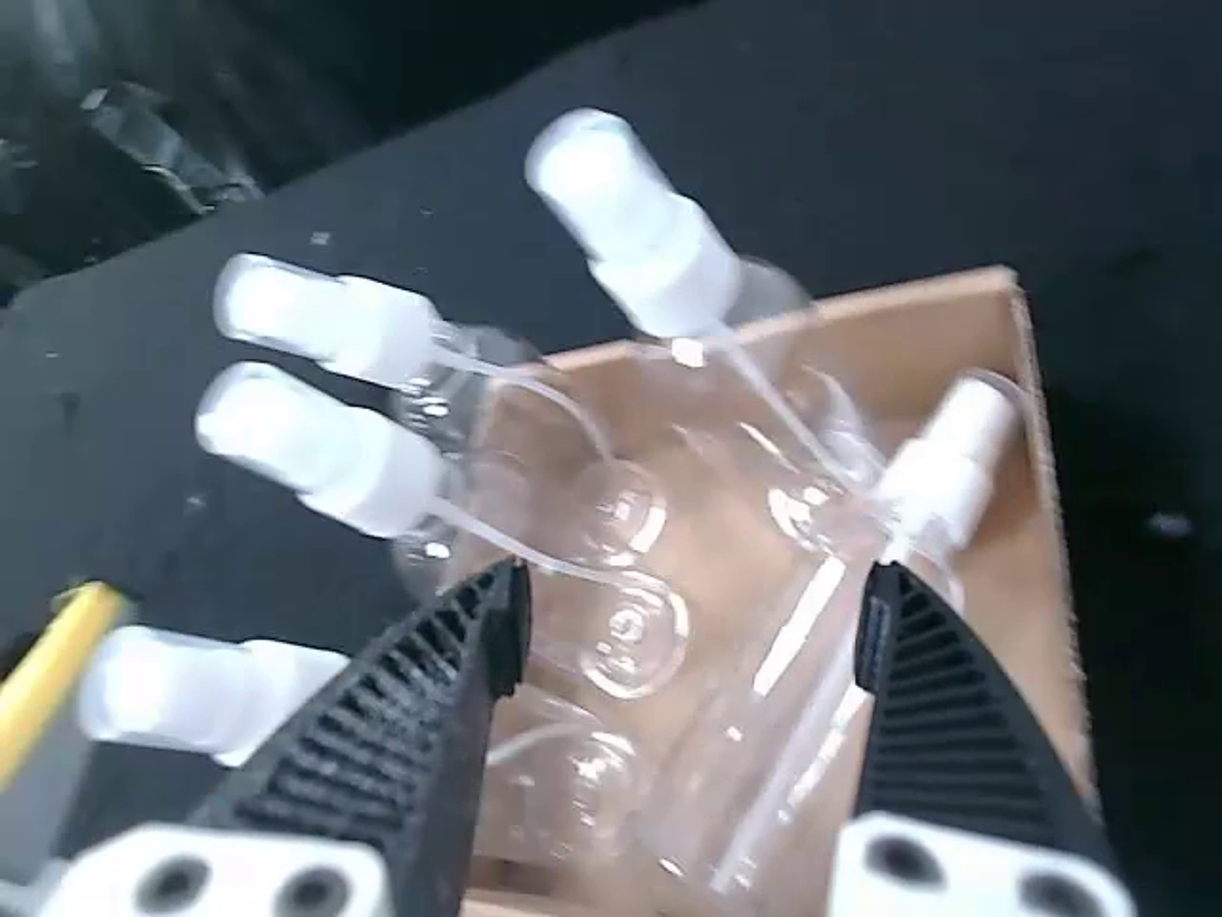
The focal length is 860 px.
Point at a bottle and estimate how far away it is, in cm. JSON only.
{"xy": [745, 768], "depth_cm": 22.3}
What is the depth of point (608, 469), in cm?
27.9
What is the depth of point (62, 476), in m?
0.489
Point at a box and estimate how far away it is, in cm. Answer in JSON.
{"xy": [902, 339], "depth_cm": 22.2}
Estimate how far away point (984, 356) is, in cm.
22.0
